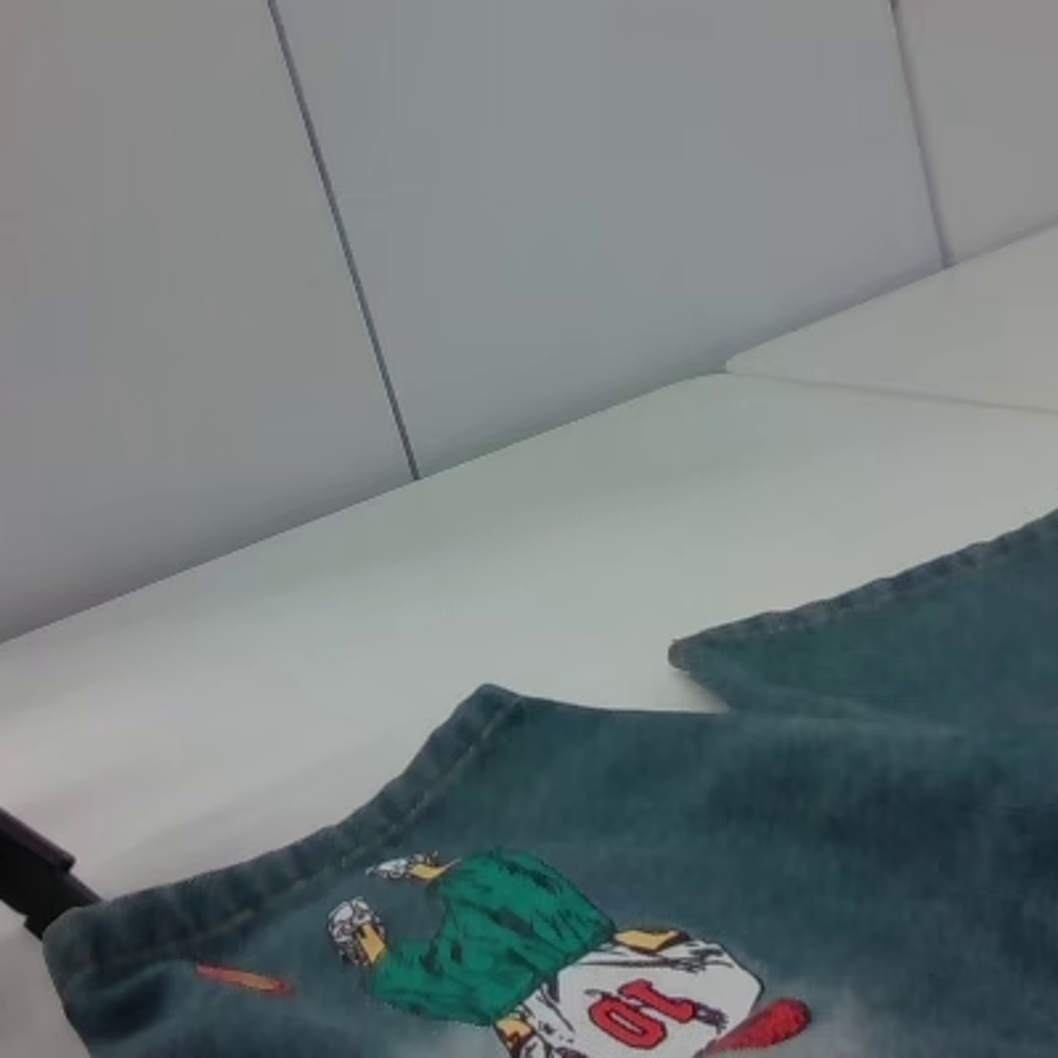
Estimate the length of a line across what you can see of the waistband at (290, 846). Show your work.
True size ≈ 16.0 cm
Edge pixels: (53, 976), (498, 733)
Size in pixels = sqrt((498 - 53)^2 + (976 - 733)^2) = 507 px
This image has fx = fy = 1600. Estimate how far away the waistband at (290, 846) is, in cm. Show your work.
Depth = focal length * true size / size in pixels = 1600 * 16.0 / 507 = 50.5 cm
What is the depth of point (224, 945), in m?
0.474
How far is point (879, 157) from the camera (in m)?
1.038
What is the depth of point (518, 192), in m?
0.955
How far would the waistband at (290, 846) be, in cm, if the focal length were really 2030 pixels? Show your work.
Depth = focal length * true size / size in pixels = 2030 * 16.0 / 507 = 64.1 cm
